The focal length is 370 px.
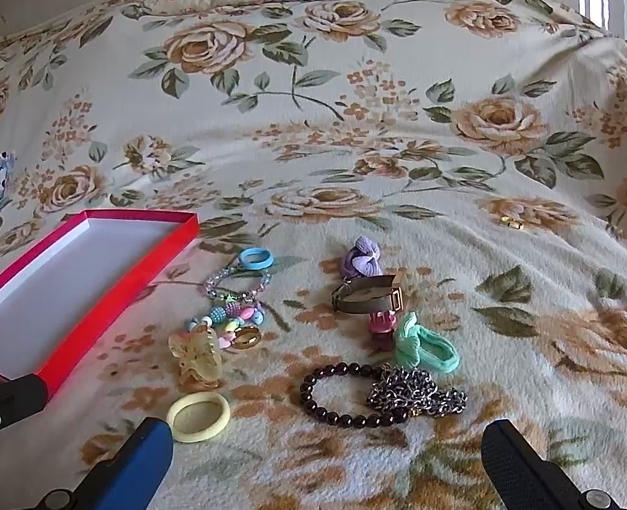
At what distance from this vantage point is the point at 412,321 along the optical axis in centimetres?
23.7

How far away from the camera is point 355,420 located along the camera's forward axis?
0.184 meters

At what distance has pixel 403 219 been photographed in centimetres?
41.6

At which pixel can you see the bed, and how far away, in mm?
(438, 142), 633 mm

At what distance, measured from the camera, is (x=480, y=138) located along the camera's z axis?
61.9cm

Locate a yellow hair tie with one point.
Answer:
(199, 417)

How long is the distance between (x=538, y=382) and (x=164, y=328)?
28.3 cm

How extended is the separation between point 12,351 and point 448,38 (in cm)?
83.7

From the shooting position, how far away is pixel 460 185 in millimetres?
521

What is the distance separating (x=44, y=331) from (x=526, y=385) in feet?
1.366

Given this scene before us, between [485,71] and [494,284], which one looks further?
[485,71]

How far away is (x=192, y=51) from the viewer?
2.060 feet

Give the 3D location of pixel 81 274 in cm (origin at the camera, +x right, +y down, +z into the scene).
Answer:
(-27.7, 1.3, 38.1)

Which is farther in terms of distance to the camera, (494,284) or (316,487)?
(494,284)

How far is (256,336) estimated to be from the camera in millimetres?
266

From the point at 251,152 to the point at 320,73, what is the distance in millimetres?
199

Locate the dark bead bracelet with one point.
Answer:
(342, 391)

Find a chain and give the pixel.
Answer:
(417, 397)

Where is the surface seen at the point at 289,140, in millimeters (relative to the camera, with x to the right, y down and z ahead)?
(-45, -216, 672)

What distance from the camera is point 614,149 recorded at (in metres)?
0.485
